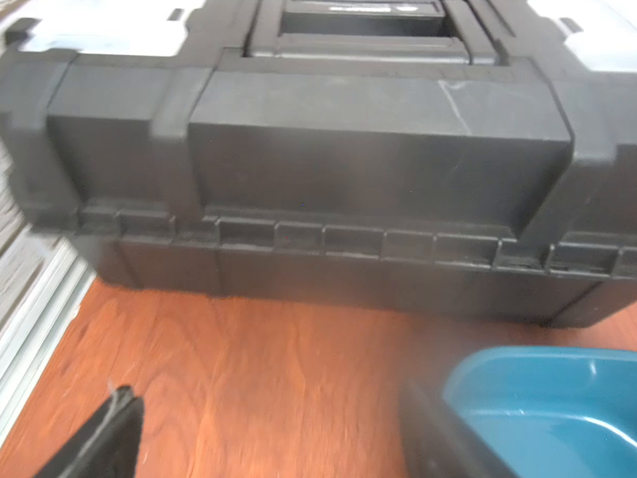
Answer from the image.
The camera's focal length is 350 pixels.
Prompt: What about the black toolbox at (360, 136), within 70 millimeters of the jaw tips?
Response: no

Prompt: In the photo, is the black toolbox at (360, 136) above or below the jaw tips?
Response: above

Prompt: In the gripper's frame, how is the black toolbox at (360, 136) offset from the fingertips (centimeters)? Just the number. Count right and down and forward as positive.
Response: (3.7, -3.8, 8.2)

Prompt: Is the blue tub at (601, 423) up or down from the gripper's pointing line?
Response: down

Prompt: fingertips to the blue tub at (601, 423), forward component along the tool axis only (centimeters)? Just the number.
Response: 7.1

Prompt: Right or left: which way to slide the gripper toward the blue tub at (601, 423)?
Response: right

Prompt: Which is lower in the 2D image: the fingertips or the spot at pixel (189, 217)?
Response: the fingertips

